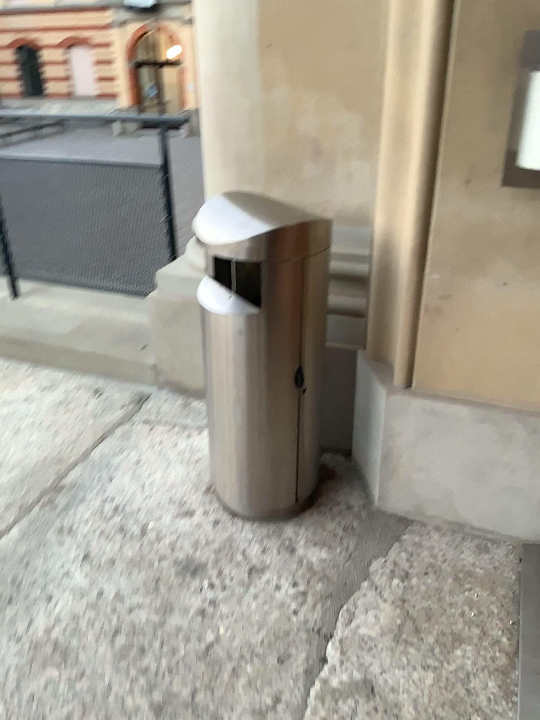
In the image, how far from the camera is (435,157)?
1.55 m

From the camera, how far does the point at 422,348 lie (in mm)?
1805

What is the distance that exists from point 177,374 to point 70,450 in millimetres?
596

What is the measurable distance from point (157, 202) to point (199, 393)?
3.15 ft

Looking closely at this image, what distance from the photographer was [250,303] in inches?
69.0

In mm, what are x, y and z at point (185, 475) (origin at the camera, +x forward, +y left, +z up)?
(2258, 315, -466)

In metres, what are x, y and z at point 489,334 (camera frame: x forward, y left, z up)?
(1.70, -0.63, 0.05)

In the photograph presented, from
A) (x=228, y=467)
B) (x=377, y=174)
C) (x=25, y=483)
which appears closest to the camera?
(x=377, y=174)

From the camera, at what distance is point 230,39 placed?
2.16 meters

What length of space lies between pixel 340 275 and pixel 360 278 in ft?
0.24

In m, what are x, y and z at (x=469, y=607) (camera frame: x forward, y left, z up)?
(1.72, -0.58, -0.74)

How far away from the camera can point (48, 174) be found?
3104 millimetres

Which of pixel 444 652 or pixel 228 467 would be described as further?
pixel 228 467

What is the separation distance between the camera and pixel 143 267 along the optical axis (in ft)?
10.2

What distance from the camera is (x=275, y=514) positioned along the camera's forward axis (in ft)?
6.71

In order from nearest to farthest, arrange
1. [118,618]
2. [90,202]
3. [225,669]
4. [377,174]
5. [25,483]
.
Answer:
[225,669] → [118,618] → [377,174] → [25,483] → [90,202]

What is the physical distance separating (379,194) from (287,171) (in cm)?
39

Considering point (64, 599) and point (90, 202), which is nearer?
point (64, 599)

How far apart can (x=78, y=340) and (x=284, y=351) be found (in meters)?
1.62

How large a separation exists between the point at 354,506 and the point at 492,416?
60cm

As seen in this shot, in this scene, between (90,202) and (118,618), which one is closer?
(118,618)

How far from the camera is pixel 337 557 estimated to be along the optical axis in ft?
6.23

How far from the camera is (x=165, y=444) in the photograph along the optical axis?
8.00 feet
